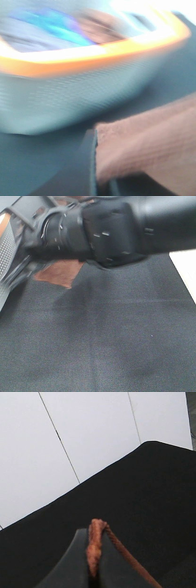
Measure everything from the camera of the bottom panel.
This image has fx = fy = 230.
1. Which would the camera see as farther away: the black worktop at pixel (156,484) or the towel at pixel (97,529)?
The black worktop
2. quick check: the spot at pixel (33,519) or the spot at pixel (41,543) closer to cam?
The spot at pixel (41,543)
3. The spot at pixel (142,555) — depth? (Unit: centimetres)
About 67.0 centimetres
